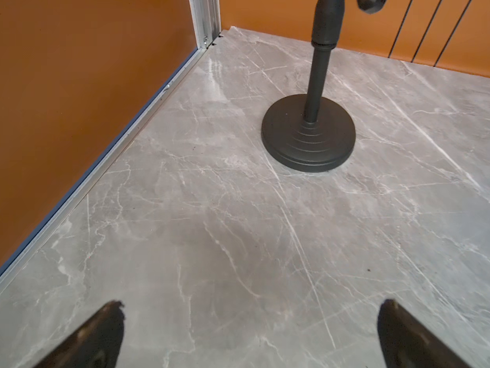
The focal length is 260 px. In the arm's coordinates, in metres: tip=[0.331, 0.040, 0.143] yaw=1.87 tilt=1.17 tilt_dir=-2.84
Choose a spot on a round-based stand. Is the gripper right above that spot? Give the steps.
Round-based stand: at (309, 138)
Spot straight below the gripper: (251, 361)
Offset right in the picture ≈ 0.064 m
Offset up in the picture ≈ 0.191 m
Picture right, in the arm's axes = (cos(yaw), sin(yaw)) = (cos(1.87), sin(1.87)) = (-0.295, 0.956)
Picture up, in the arm's axes = (-sin(yaw), cos(yaw)) = (-0.956, -0.295)
Move = offset right × picture right + offset up × picture up = 0.064 × (-0.295, 0.956) + 0.191 × (-0.956, -0.295) = (-0.201, 0.005) m
Goal = tip + move = (0.331, 0.040) + (-0.201, 0.005) = (0.130, 0.045) m
Length of the move = √((-0.201)² + 0.005²) = 0.201 m
Lined up (within 0.02 m)? 0.201 ≥ 0.02, so no
